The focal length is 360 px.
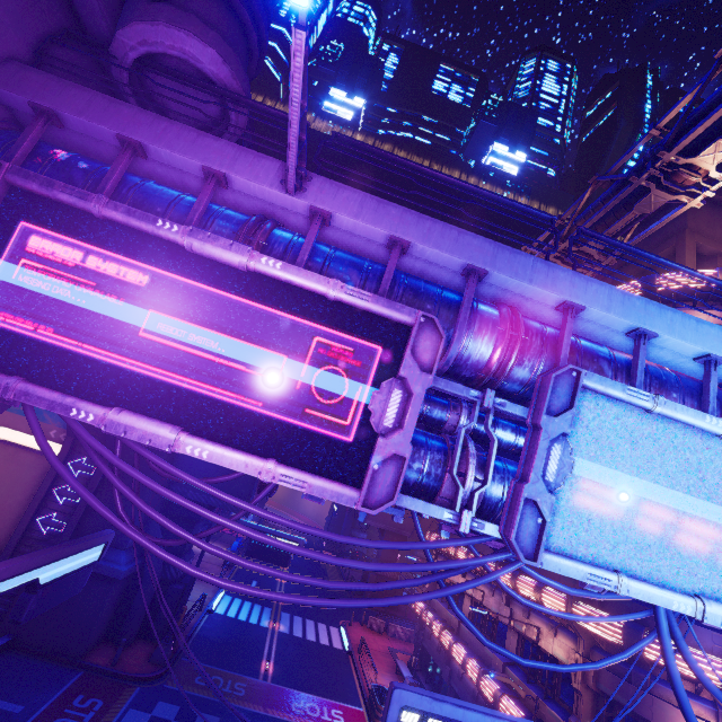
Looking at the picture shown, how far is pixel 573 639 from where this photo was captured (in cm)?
1385

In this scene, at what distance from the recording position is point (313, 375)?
543 centimetres

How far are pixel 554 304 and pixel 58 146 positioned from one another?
381 inches

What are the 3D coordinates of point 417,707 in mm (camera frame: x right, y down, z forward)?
(1198, 7297, 7594)

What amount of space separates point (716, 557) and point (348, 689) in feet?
78.1

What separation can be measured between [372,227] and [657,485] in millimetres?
6357

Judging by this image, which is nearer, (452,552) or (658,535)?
(658,535)

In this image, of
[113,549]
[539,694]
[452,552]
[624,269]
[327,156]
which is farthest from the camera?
[327,156]

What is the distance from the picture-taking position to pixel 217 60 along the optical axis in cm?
687

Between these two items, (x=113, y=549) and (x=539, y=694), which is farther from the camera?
(x=113, y=549)

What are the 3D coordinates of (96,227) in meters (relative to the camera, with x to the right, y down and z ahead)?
(-3.93, -1.98, 5.36)

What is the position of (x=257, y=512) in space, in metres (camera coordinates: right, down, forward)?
(-1.74, 2.55, 6.08)

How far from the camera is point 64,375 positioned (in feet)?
16.6

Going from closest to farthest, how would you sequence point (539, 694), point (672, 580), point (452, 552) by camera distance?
point (672, 580)
point (539, 694)
point (452, 552)

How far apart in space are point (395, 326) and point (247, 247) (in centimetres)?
252

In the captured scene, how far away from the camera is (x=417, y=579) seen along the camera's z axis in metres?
6.34

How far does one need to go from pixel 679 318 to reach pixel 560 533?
16.0 ft

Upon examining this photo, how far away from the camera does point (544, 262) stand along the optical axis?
686 cm

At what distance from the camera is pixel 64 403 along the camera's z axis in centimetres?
488

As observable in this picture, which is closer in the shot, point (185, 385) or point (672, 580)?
point (185, 385)

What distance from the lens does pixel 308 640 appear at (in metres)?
26.4

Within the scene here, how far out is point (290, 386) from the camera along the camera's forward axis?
5371mm

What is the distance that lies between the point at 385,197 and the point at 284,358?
81.6 metres
